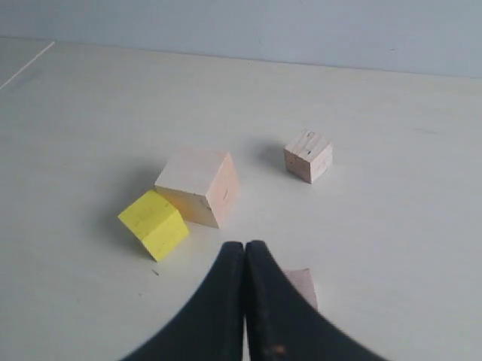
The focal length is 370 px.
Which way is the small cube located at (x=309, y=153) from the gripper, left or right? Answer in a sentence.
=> To center on the small cube located at (x=309, y=153), the arm must translate right.
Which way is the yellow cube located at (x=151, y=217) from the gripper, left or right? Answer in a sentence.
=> To center on the yellow cube located at (x=151, y=217), the arm must translate left.
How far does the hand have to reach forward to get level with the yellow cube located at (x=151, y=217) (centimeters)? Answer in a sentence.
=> Along the gripper's pointing direction, the yellow cube located at (x=151, y=217) lies ahead of the fingertips by 33.0 centimeters.
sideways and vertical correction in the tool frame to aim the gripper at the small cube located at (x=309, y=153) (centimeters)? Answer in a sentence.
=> The alignment correction needed for the small cube located at (x=309, y=153) in the end effector's frame is 10.0 centimeters right and 9.1 centimeters down.
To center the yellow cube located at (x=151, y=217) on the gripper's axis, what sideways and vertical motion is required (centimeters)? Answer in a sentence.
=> In the tool frame, pointing the fingers straight at the yellow cube located at (x=151, y=217) calls for a shift of 11.2 centimeters left and 15.8 centimeters down.
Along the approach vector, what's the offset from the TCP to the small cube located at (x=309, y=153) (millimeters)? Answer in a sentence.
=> The remaining forward travel before the fingers are even with the small cube located at (x=309, y=153) is 389 millimeters.
